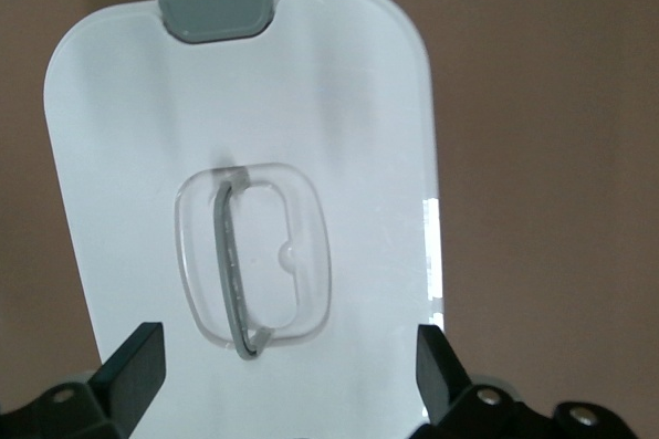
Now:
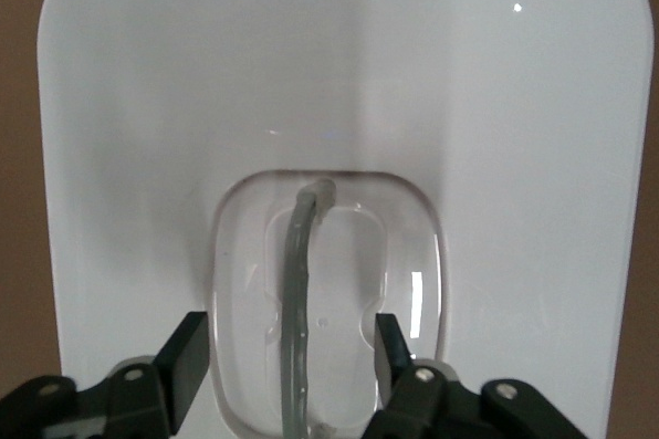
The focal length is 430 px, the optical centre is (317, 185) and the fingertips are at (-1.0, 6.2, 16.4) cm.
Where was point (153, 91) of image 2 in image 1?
[125, 130]
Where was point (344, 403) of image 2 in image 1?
[277, 310]
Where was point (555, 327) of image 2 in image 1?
[396, 245]
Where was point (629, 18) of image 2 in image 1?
[404, 58]
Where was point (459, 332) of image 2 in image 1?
[339, 256]
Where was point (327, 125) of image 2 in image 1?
[236, 138]
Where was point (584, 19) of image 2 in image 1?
[377, 60]
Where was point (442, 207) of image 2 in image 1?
[316, 180]
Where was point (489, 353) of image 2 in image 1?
[360, 267]
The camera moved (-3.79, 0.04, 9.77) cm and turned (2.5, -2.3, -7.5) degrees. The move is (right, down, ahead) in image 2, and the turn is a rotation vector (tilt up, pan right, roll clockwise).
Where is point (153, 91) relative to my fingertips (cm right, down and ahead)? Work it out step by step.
Match in image 1: (125, 130)
Lens distortion: small
Corrected for the turn = (125, 130) rotated by (-2.5, 2.3, 7.5) degrees = (154, 127)
Shift in y = 127 - 91 = 36 px
Pixels from centre = 127 - 185 = -58 px
Depth = (focal length * move down - pixels from centre * move ahead) / shift = (430 * 0.04 - (-58) * 9.77) / 36 = (17.2 - (-566.66)) / 36 = 583.86 / 36 = 16.2 cm
Right of the camera = (x - centre x) * depth / focal length = (153 - 317) * 16.2 / 430 = -6.2 cm
Down from the camera = (y - centre y) * depth / focal length = (91 - 185) * 16.2 / 430 = -3.5 cm
From the fingertips = (right, down, depth) - fingertips = (-6.2, -3.5, 16.2) - (-1.0, 6.2, 16.4) = (-5.2, -9.7, -0.2) cm
Would closing now pinch that exact spot? no
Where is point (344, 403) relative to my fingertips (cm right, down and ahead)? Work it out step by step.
Match in image 1: (277, 310)
Lens distortion: small
Corrected for the turn = (277, 310) rotated by (-2.5, 2.3, 7.5) degrees = (277, 325)
Shift in y = 325 - 403 = -78 px
Pixels from centre = 325 - 185 = 140 px
Depth = (focal length * move down - pixels from centre * move ahead) / shift = (430 * 0.04 - 140 * 9.77) / (-78) = (17.2 - 1367.8) / (-78) = -1350.6 / (-78) = 17.3 cm
Right of the camera = (x - centre x) * depth / focal length = (344 - 317) * 17.3 / 430 = 1.1 cm
Down from the camera = (y - centre y) * depth / focal length = (403 - 185) * 17.3 / 430 = 8.8 cm
From the fingertips = (right, down, depth) - fingertips = (1.1, 8.8, 17.3) - (-1.0, 6.2, 16.4) = (2.1, 2.6, 0.9) cm
Would closing now pinch that exact spot? no
